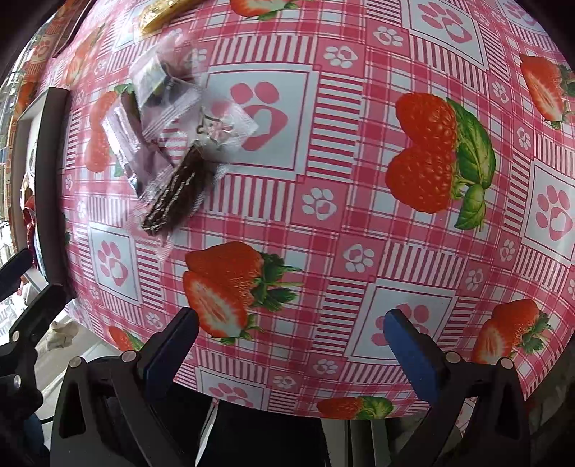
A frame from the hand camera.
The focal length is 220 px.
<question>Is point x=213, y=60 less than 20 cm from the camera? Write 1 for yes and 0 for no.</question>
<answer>1</answer>
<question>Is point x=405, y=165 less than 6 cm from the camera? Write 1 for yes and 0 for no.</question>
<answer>0</answer>
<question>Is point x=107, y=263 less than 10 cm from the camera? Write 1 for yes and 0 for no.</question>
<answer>0</answer>
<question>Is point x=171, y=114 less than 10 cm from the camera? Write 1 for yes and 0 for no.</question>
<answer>0</answer>
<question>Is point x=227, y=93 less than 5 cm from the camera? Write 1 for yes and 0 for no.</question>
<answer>0</answer>
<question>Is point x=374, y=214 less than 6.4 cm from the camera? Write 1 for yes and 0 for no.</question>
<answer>0</answer>
